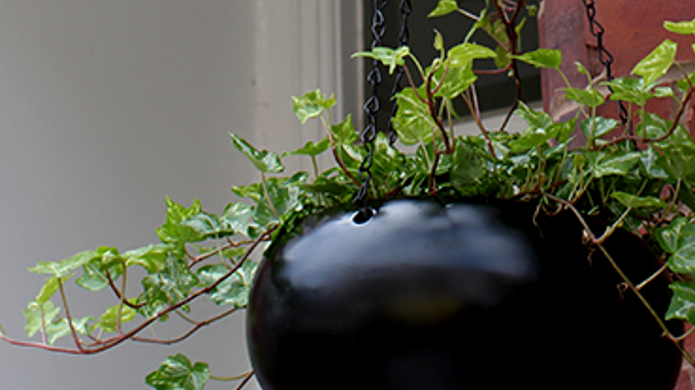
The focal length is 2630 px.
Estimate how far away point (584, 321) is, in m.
1.391
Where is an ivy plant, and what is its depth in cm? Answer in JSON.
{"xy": [547, 170], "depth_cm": 143.8}
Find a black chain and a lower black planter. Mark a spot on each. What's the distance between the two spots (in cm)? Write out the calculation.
Black chain: at (377, 38), depth ≈ 148.1 cm
Lower black planter: at (460, 341), depth ≈ 136.1 cm
Offset in the image plane ≈ 15.6 cm
Depth offset = 148.1 - 136.1 = 12.0 cm
Straight-line distance = √(offset in the image plane² + depth offset²) = √(15.6² + 12.0²) = 19.7 cm
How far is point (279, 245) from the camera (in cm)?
143.4
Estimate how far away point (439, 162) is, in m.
1.433
